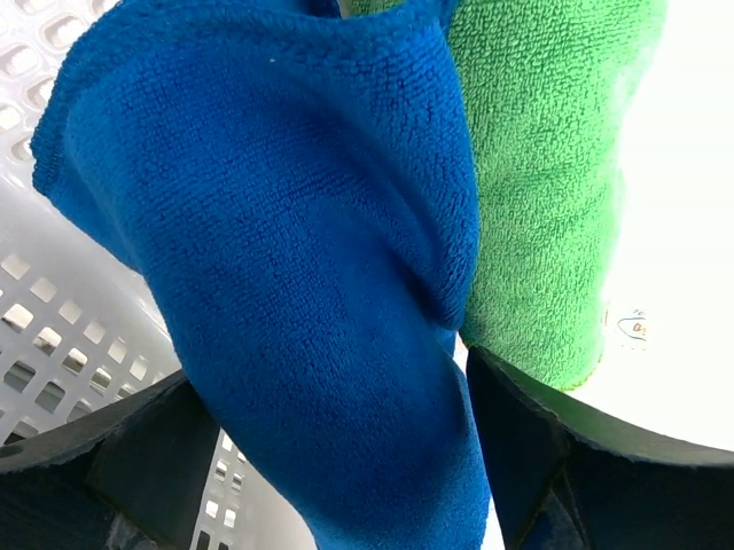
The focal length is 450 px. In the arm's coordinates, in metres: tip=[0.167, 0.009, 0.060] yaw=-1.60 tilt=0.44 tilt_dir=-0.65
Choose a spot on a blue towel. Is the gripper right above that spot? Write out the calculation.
Blue towel: pixel (296, 226)
Spot straight below the gripper: (349, 352)
Gap right in the picture ≈ -0.018 m
Gap up in the picture ≈ 0.057 m
Picture right, in the arm's axes = (cos(yaw), sin(yaw)) = (cos(-1.60), sin(-1.60)) = (-0.029, -1.000)
Picture up, in the arm's axes = (-sin(yaw), cos(yaw)) = (1.000, -0.029)
Move = gap right × picture right + gap up × picture up = -0.018 × (-0.029, -1.000) + 0.057 × (1.000, -0.029) = (0.058, 0.016) m
Goal = tip + move = (0.167, 0.009) + (0.058, 0.016) = (0.225, 0.025) m
Distance to move = √(0.058² + 0.016²) = 0.060 m
Lined up (within 0.02 m)? 0.060 ≥ 0.02, so no
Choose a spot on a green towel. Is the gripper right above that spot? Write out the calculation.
Green towel: pixel (552, 69)
Spot straight below the gripper: (349, 352)
Gap right in the picture ≈ 0.040 m
Gap up in the picture ≈ 0.087 m
Picture right, in the arm's axes = (cos(yaw), sin(yaw)) = (cos(-1.60), sin(-1.60)) = (-0.029, -1.000)
Picture up, in the arm's axes = (-sin(yaw), cos(yaw)) = (1.000, -0.029)
Move = gap right × picture right + gap up × picture up = 0.040 × (-0.029, -1.000) + 0.087 × (1.000, -0.029) = (0.086, -0.043) m
Goal = tip + move = (0.167, 0.009) + (0.086, -0.043) = (0.253, -0.034) m
Distance to move = √(0.086² + (-0.043)²) = 0.096 m
Lined up (within 0.02 m)? 0.096 ≥ 0.02, so no
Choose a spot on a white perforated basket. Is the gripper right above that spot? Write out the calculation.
White perforated basket: pixel (85, 343)
Spot straight below the gripper: (349, 352)
Gap right in the picture ≈ -0.095 m
Gap up in the picture ≈ -0.013 m (as if seen from straight overhead; perspective puts the point's pixel above the landing spot)
Picture right, in the arm's axes = (cos(yaw), sin(yaw)) = (cos(-1.60), sin(-1.60)) = (-0.029, -1.000)
Picture up, in the arm's axes = (-sin(yaw), cos(yaw)) = (1.000, -0.029)
Move = gap right × picture right + gap up × picture up = -0.095 × (-0.029, -1.000) + (-0.013) × (1.000, -0.029) = (-0.010, 0.095) m
Goal = tip + move = (0.167, 0.009) + (-0.010, 0.095) = (0.157, 0.104) m
Distance to move = √((-0.010)² + 0.095²) = 0.096 m
Lined up (within 0.02 m)? 0.096 ≥ 0.02, so no
